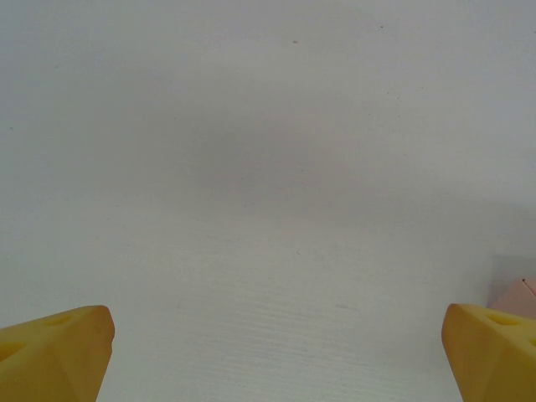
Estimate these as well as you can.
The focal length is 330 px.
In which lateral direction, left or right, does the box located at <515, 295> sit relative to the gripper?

right

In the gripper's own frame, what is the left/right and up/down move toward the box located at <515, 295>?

186 mm right, then 101 mm down

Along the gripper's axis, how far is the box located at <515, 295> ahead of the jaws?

~125 mm

